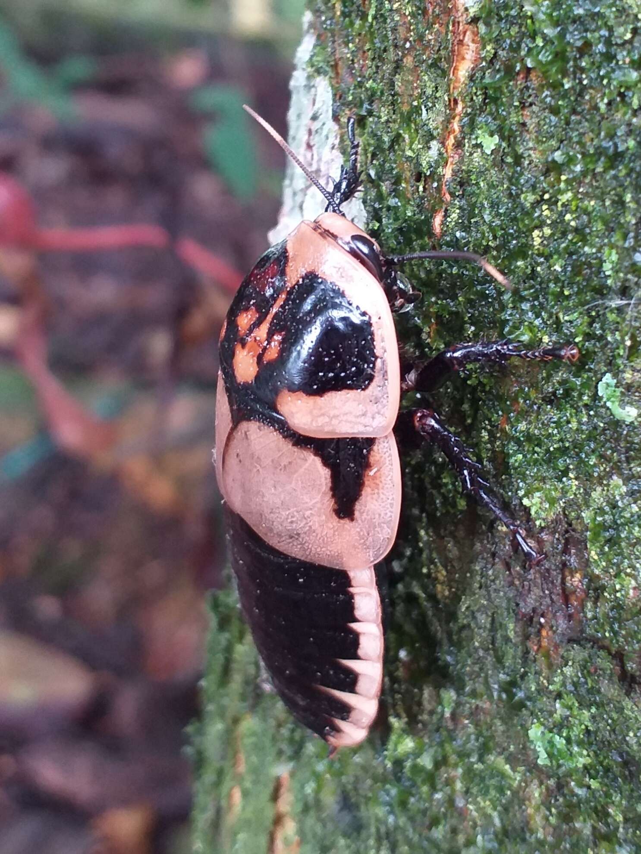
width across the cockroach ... 0.021m
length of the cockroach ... 0.050m
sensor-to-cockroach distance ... 0.074m
